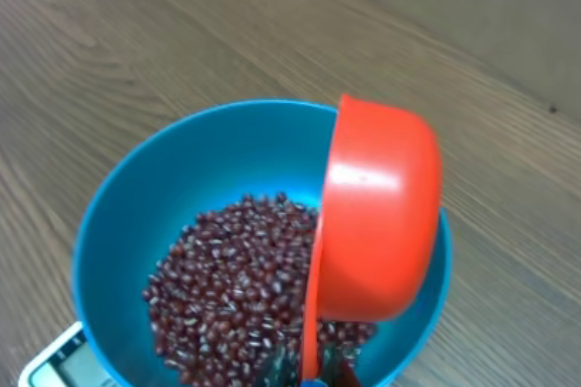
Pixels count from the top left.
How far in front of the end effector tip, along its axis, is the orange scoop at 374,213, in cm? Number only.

2.4

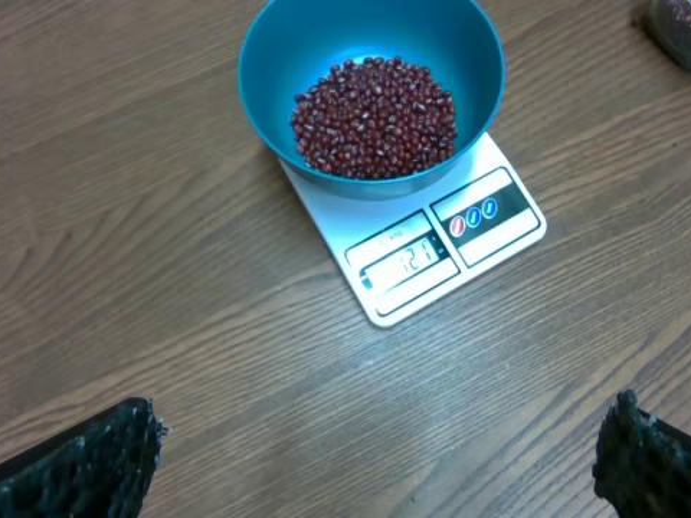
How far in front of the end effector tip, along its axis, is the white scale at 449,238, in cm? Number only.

24.9

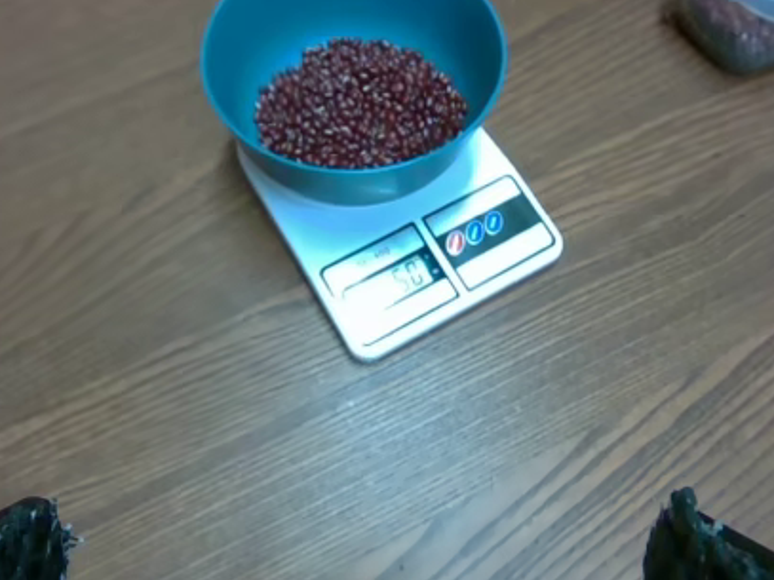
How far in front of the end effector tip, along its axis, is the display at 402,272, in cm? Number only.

28.1

